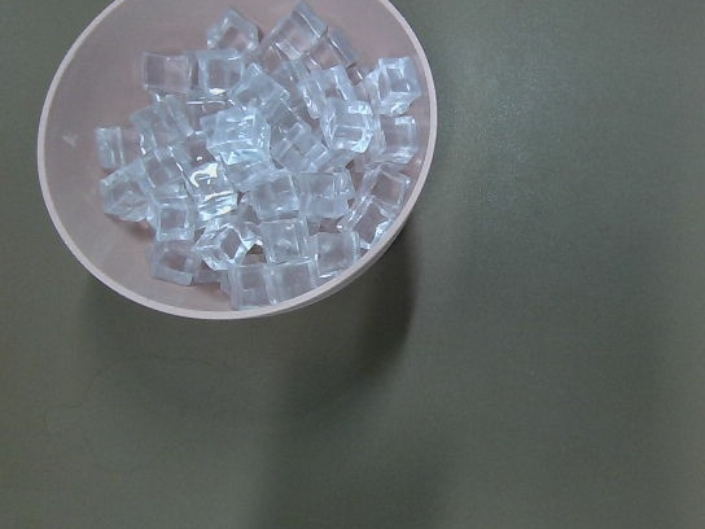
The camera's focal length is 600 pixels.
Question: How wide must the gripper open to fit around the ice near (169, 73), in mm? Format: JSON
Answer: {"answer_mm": 28}

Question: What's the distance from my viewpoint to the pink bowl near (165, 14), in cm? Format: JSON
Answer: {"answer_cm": 33.6}

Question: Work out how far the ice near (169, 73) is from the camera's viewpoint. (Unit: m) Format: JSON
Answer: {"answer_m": 0.346}

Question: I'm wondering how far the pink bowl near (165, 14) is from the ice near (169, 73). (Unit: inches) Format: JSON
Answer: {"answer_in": 1.2}

